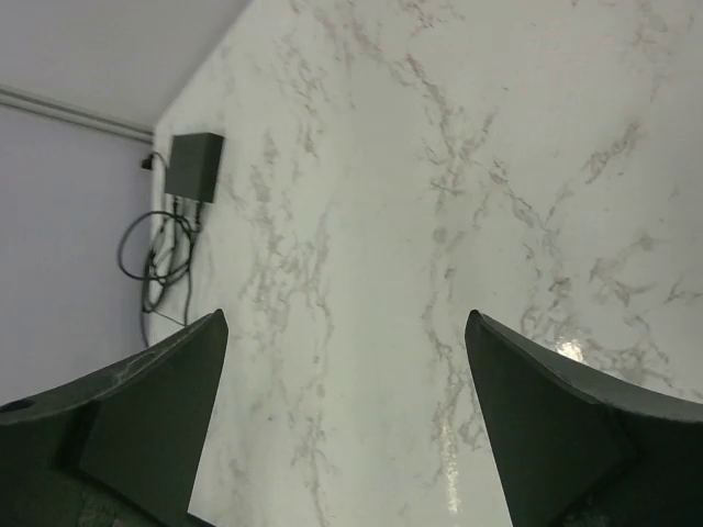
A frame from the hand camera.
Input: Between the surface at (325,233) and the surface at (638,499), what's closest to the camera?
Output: surface at (638,499)
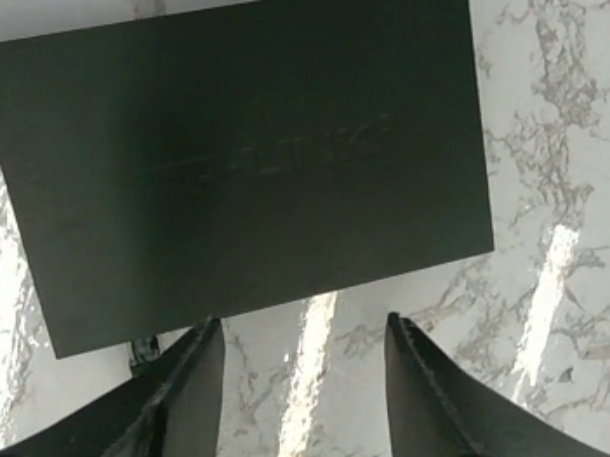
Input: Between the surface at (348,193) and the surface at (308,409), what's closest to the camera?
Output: surface at (348,193)
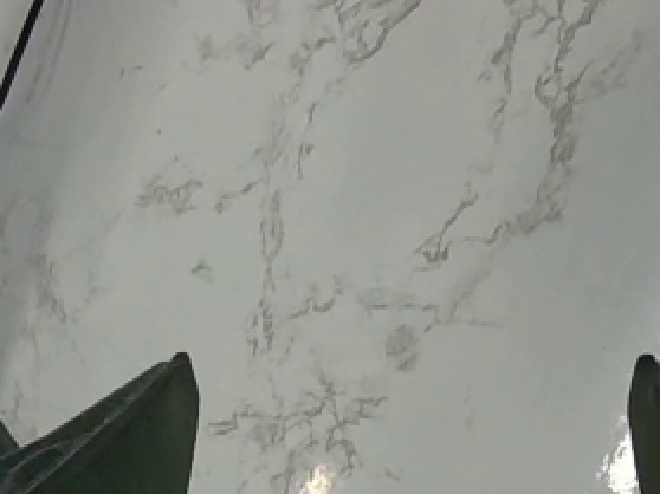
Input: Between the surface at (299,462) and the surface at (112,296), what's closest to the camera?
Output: surface at (299,462)
